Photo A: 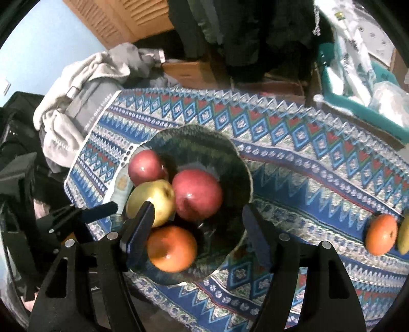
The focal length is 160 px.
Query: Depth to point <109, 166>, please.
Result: 36.5 centimeters
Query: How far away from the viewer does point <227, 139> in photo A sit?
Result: 20.4 centimeters
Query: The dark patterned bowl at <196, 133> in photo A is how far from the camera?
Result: 26.0 centimeters
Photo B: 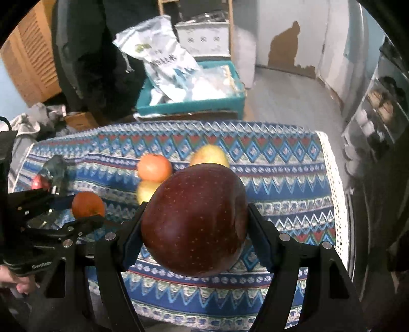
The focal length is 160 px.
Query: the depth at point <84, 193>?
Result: 15.7 centimeters
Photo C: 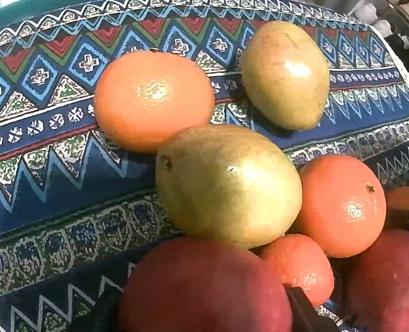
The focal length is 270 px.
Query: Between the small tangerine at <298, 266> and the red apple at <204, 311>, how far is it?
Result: 6.3 centimeters
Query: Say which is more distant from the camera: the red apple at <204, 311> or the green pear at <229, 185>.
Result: The green pear
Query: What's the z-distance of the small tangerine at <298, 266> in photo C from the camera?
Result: 11.4 centimeters
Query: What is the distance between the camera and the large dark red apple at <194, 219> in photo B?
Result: 6.6 centimeters
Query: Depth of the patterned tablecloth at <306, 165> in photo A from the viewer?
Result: 17.9 centimeters
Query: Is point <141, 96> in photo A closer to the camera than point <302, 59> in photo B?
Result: Yes
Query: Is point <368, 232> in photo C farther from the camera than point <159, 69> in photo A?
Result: No
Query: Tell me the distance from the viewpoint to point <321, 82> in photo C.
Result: 16.2 centimeters
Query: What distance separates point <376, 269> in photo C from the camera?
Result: 12.4 centimeters
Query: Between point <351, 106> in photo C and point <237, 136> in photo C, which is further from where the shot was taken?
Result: Point <351, 106> in photo C
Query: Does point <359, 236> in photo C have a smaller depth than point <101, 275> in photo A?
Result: No
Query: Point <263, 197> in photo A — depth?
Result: 19.2 centimeters
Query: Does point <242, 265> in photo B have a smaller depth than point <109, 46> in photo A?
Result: Yes
